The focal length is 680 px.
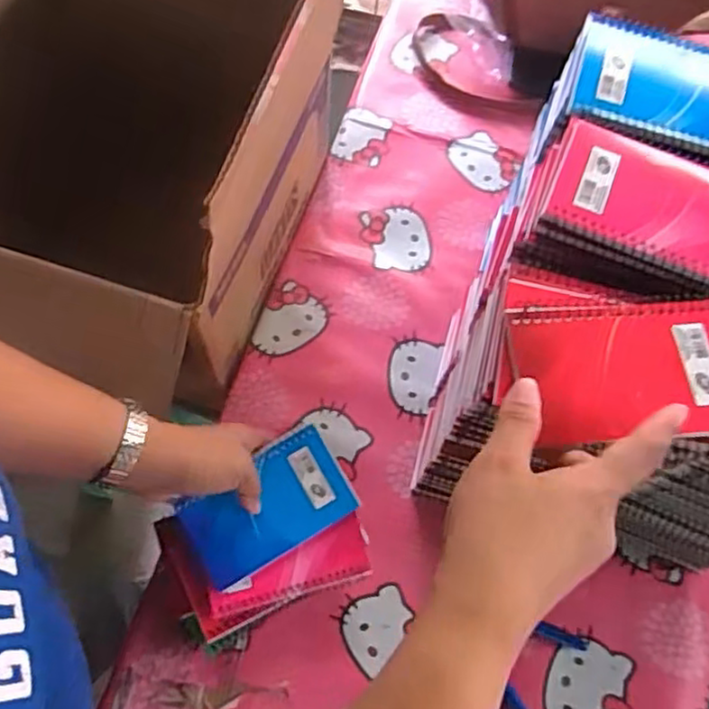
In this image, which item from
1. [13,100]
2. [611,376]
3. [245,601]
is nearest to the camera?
[611,376]

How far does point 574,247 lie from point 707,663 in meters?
0.394

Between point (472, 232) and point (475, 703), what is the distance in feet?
1.788

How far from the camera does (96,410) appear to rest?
44.6 centimetres

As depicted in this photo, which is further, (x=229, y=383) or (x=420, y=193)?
(x=420, y=193)

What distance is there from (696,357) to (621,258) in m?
0.077

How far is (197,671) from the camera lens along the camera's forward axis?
1.848 ft

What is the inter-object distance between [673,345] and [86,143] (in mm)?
529

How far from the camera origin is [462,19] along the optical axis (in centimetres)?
83.9

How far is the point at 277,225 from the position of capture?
2.132ft

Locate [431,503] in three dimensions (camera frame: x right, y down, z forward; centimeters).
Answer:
(7.0, 13.6, 62.4)

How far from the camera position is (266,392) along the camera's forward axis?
0.659 meters

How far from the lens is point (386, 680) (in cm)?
27.8

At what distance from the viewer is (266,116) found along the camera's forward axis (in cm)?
50.7

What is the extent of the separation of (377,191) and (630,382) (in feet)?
1.428

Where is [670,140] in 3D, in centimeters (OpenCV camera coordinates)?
(21.3, -14.4, 46.0)

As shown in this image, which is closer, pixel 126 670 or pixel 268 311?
pixel 126 670

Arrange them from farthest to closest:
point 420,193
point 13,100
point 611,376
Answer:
point 420,193
point 13,100
point 611,376

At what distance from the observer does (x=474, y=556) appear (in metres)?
0.296

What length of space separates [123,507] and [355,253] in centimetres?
81.2

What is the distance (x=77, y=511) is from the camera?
126.5cm

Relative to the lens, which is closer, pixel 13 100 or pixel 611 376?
pixel 611 376

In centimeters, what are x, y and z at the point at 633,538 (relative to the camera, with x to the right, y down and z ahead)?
(24.8, 16.3, 60.9)
